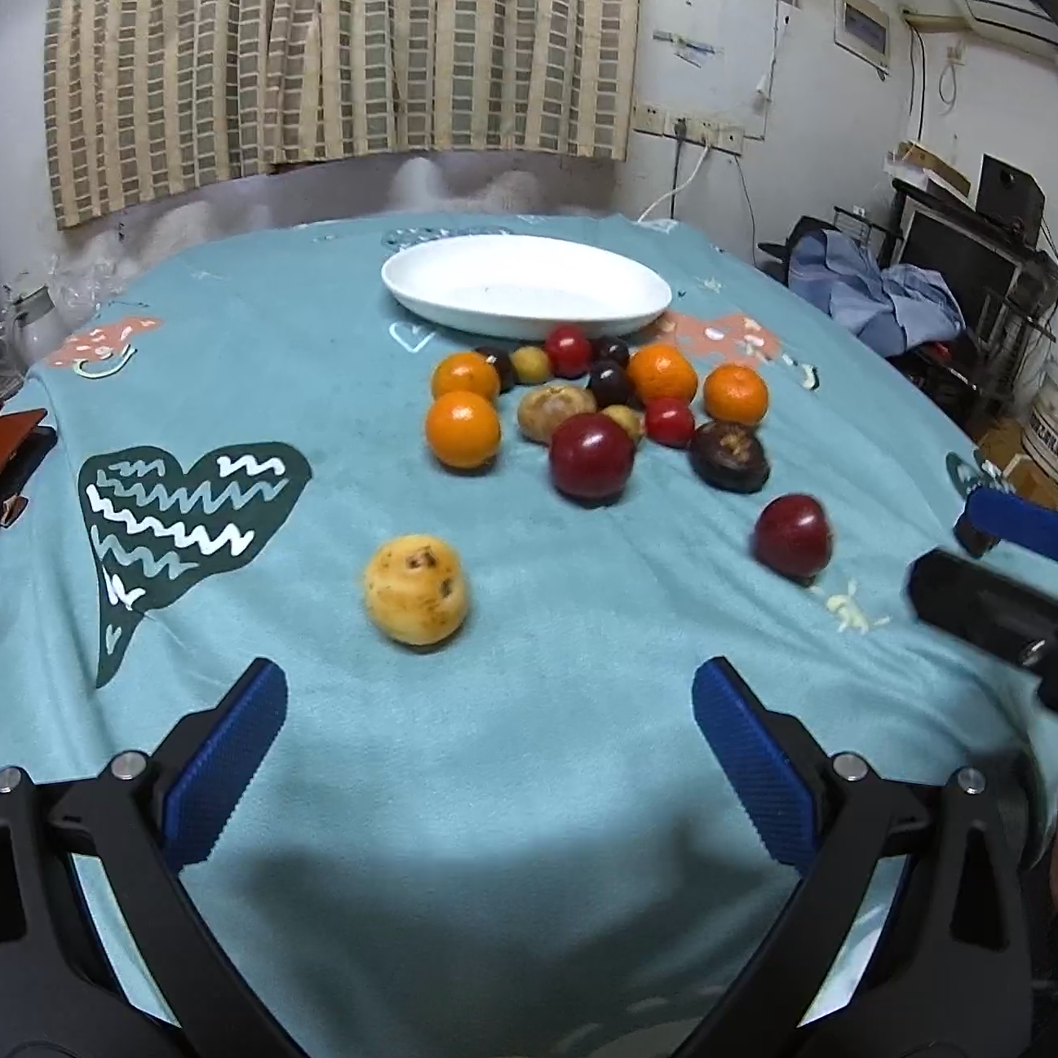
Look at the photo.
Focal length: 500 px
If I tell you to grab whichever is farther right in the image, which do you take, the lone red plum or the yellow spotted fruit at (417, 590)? The lone red plum
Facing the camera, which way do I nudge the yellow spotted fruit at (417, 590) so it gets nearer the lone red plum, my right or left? Left
